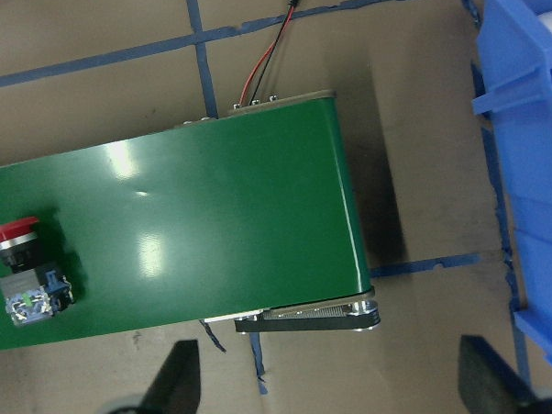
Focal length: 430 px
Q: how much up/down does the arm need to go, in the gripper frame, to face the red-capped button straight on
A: Up: 1.2 centimeters
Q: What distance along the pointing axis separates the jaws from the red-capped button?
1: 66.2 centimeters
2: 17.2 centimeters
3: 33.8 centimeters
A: 2: 17.2 centimeters
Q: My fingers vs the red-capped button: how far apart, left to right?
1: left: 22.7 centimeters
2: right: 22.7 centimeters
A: 1: left: 22.7 centimeters
